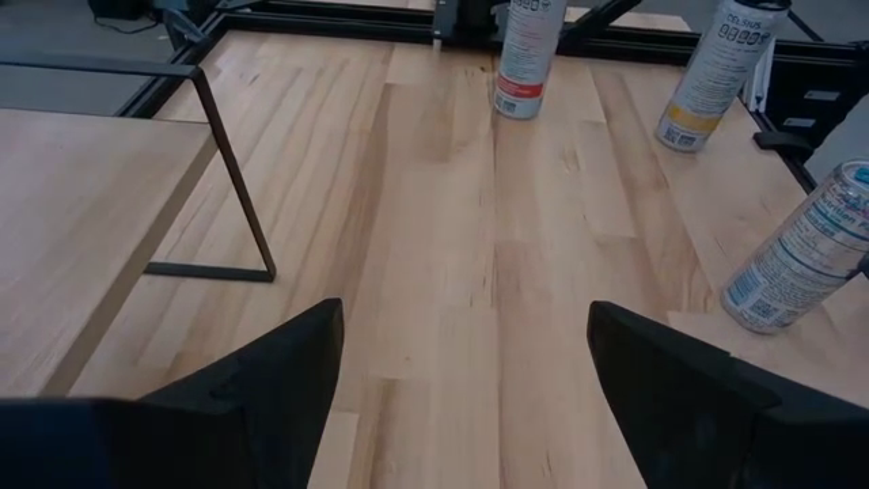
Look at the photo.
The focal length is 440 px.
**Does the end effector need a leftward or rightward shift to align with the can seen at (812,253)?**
right

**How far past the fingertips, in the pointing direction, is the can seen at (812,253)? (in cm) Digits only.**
17.3

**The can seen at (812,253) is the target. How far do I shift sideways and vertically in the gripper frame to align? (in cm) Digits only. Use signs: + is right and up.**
23.7, -4.5

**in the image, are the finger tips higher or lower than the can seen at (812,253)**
lower

